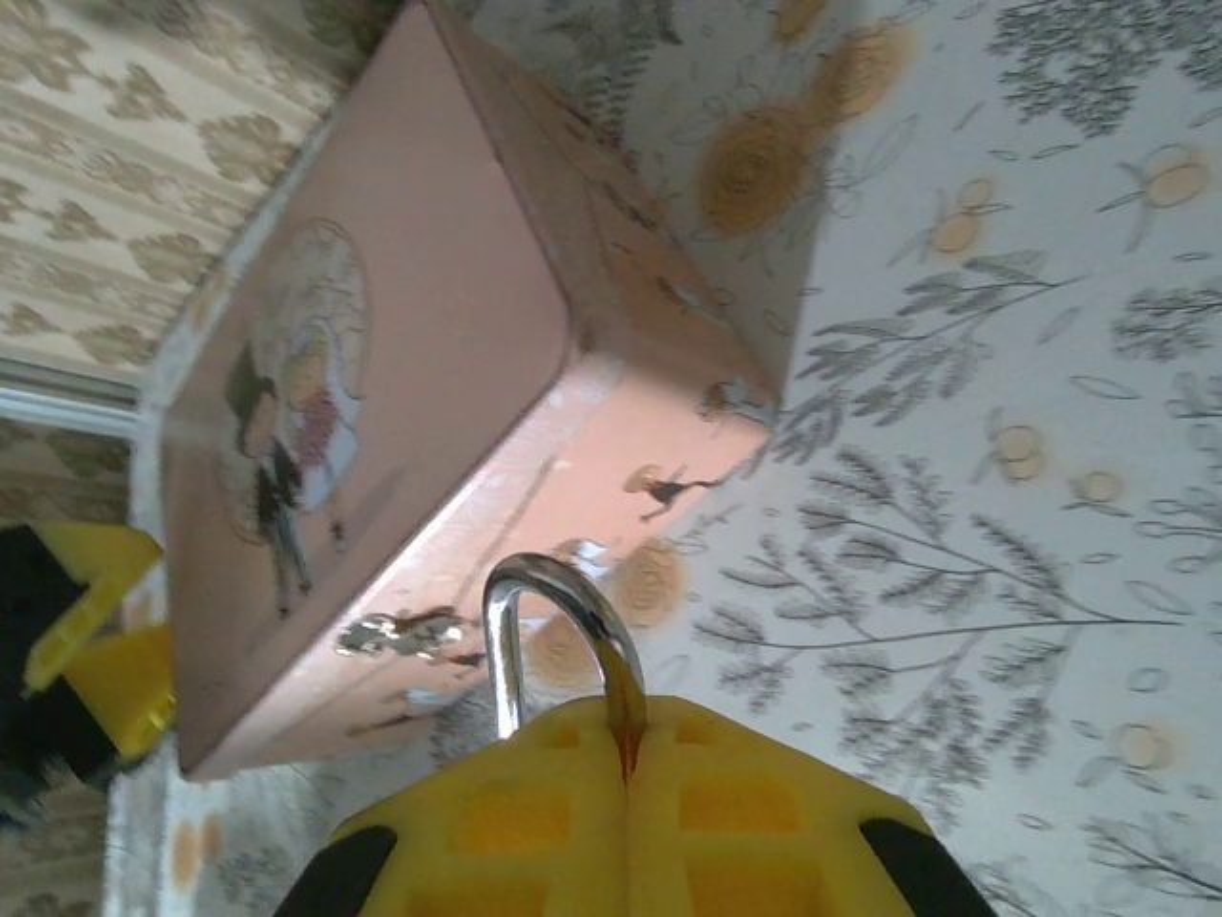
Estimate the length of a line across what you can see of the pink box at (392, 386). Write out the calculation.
Physical size ~ 24.8 cm
Edge pixels: (168, 570), (639, 184)
Size in the image = sqrt((639 - 168)**2 + (570 - 184)**2) = 609 px
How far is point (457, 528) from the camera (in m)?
0.198
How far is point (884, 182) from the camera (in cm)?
21.5
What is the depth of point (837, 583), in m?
0.204
